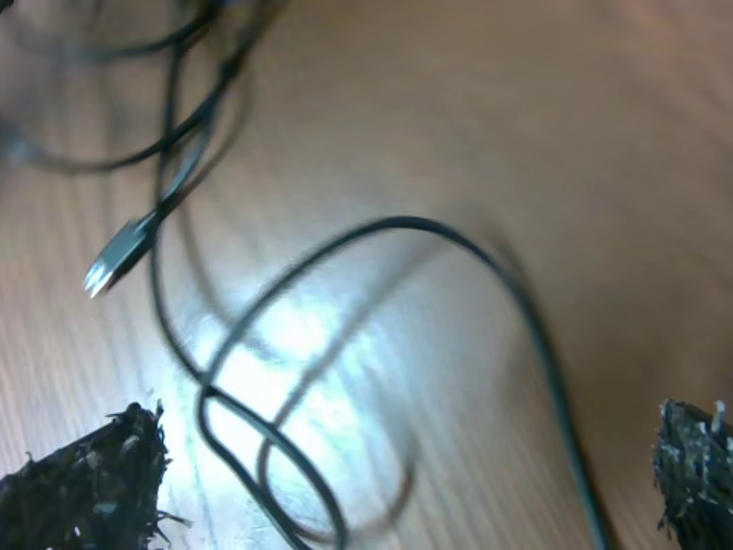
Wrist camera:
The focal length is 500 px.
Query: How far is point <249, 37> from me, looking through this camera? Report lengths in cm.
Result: 24.7 centimetres
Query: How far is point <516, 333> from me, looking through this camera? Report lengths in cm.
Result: 19.4 centimetres
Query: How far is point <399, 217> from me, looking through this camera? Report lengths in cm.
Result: 21.4 centimetres
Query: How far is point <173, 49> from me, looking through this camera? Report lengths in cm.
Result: 26.1 centimetres
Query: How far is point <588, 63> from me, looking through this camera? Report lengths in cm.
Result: 19.5 centimetres
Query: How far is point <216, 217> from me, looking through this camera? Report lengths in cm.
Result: 24.2 centimetres
